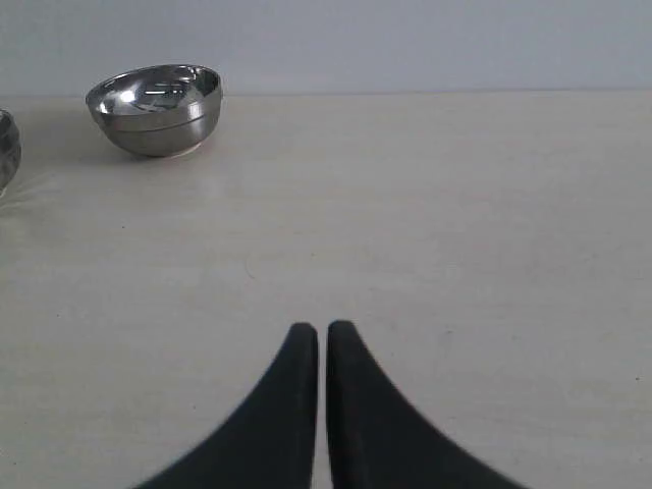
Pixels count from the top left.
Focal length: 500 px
Please say distance from gripper finger tip until the steel bowl at pixel [153, 121].
Answer:
Estimated at 425 millimeters.
